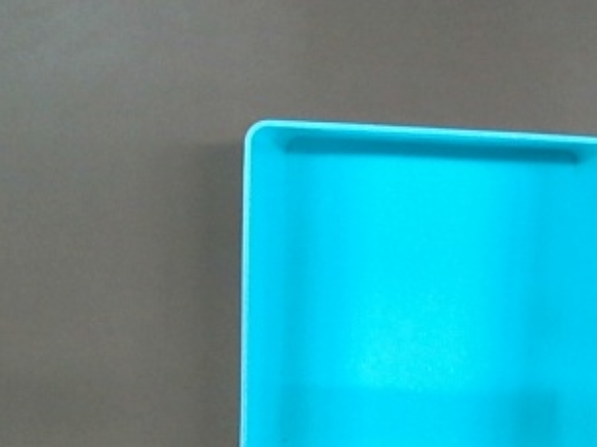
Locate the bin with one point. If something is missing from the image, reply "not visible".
(x=434, y=358)
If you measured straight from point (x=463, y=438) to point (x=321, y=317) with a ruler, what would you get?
My estimate is 14 cm.
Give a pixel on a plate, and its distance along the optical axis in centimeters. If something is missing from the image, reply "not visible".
not visible
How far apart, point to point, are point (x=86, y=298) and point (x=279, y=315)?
I'd say 14 cm.
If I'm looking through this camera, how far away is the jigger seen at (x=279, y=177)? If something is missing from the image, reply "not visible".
not visible
